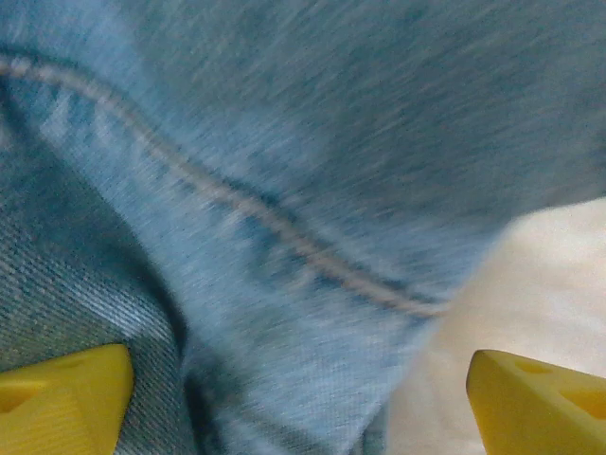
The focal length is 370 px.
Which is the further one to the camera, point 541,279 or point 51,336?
point 541,279

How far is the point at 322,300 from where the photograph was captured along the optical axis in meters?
0.111

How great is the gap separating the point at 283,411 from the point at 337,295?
0.115ft

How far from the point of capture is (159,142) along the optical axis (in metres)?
0.109

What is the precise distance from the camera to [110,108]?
0.109 meters

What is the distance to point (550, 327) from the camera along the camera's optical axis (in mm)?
124

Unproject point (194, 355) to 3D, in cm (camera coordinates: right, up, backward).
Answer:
(-2.8, -3.4, -10.2)

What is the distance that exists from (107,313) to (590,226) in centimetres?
15.1

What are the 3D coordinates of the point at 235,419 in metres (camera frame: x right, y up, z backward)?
(-0.016, -0.050, -0.099)

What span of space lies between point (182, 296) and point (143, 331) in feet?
0.050

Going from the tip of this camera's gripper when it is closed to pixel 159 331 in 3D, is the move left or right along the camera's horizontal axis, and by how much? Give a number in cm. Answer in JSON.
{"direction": "left", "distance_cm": 3.7}

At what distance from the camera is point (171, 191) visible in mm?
109

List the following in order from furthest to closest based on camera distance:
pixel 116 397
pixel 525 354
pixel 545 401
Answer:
pixel 525 354 > pixel 116 397 > pixel 545 401

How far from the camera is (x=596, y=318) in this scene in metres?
0.121

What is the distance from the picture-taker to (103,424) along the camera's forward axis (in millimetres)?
82

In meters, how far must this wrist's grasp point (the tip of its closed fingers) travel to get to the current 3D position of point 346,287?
0.028

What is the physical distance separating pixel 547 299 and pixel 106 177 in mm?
147

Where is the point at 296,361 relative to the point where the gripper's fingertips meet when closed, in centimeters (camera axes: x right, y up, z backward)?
(-0.1, 0.0, -0.5)

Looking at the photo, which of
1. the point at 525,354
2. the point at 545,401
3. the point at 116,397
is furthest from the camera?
the point at 525,354

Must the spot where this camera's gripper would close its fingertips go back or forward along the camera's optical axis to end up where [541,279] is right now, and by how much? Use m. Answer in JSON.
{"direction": "forward", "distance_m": 0.031}

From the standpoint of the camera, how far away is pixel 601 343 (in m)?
0.121

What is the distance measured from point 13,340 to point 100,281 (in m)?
0.022

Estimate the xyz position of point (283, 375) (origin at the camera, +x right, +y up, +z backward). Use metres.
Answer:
(-0.003, -0.038, -0.098)

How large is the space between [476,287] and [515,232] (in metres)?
0.023

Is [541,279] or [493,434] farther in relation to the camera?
[541,279]

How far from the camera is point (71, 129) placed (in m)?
0.109
